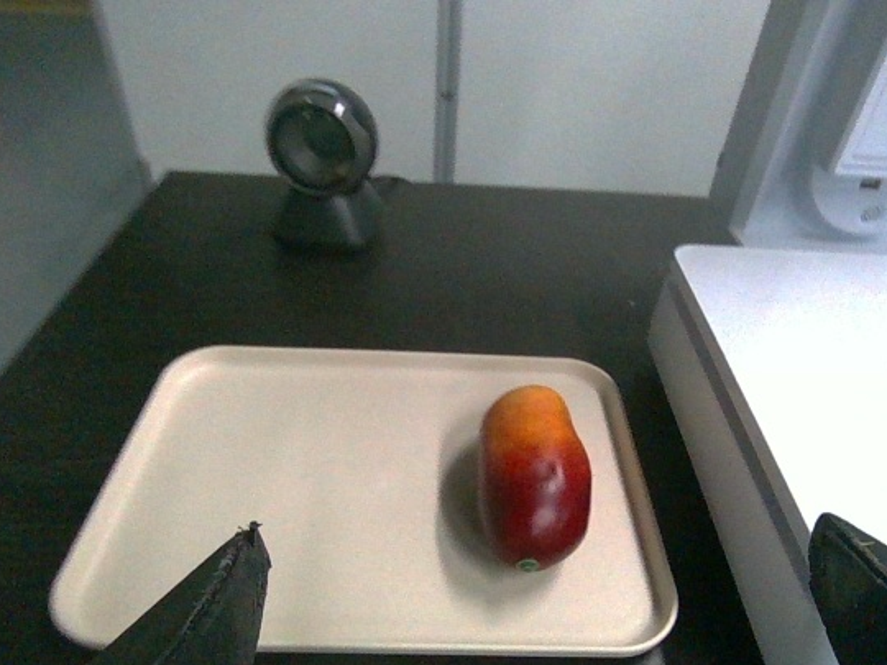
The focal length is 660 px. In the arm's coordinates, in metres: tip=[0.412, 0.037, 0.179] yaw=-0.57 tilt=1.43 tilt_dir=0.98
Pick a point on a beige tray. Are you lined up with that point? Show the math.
Beige tray: pixel (265, 495)
Going straight down, the gripper lands: below the picture
Gap right in the picture ≈ -0.111 m
Gap up in the picture ≈ 0.196 m
Picture right, in the arm's axes = (cos(yaw), sin(yaw)) = (cos(-0.57), sin(-0.57)) = (0.842, -0.540)
Picture up, in the arm's axes = (-sin(yaw), cos(yaw)) = (0.540, 0.842)
Move = gap right × picture right + gap up × picture up = -0.111 × (0.842, -0.540) + 0.196 × (0.540, 0.842) = (0.012, 0.225) m
New position = tip + move = (0.412, 0.037) + (0.012, 0.225) = (0.424, 0.262) m
Length of the move = √(0.012² + 0.225²) = 0.225 m
Lined up (within 0.02 m)? 0.225 ≥ 0.02, so no
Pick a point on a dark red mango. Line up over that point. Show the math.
Dark red mango: pixel (534, 476)
Going straight down, the gripper lands: below the picture
Gap right in the picture ≈ 0.032 m
Gap up in the picture ≈ 0.164 m
Picture right, in the arm's axes = (cos(yaw), sin(yaw)) = (cos(-0.57), sin(-0.57)) = (0.842, -0.540)
Picture up, in the arm's axes = (-sin(yaw), cos(yaw)) = (0.540, 0.842)
Move = gap right × picture right + gap up × picture up = 0.032 × (0.842, -0.540) + 0.164 × (0.540, 0.842) = (0.116, 0.121) m
New position = tip + move = (0.412, 0.037) + (0.116, 0.121) = (0.528, 0.158) m
Length of the move = √(0.116² + 0.121²) = 0.168 m
Lined up already (within 0.02 m)? 0.168 ≥ 0.02, so no
